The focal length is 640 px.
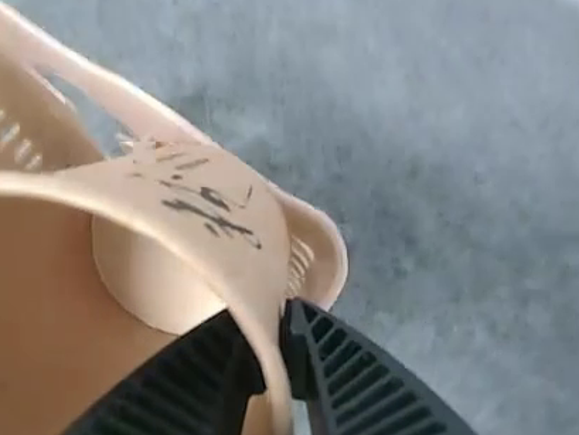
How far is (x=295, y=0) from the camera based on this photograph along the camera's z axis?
0.386 metres

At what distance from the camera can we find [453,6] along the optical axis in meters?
0.392

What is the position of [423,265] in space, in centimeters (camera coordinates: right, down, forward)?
(7.2, 2.6, 33.9)

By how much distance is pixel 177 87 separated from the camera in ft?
1.197

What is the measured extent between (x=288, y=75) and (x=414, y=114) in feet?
0.251

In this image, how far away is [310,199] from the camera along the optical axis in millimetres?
348

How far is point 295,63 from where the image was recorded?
37.3 cm

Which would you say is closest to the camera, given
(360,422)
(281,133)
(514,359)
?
(360,422)

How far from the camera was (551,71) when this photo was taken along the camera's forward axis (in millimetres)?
381

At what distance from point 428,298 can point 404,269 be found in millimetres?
19

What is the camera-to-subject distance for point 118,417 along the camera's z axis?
9.5 cm

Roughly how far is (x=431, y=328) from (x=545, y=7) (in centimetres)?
22.1

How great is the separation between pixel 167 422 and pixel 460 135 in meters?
0.302

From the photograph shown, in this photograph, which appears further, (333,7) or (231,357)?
(333,7)

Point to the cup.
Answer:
[61, 323]

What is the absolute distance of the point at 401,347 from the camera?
0.326m

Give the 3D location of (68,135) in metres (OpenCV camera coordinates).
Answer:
(-0.100, -0.037, 0.297)
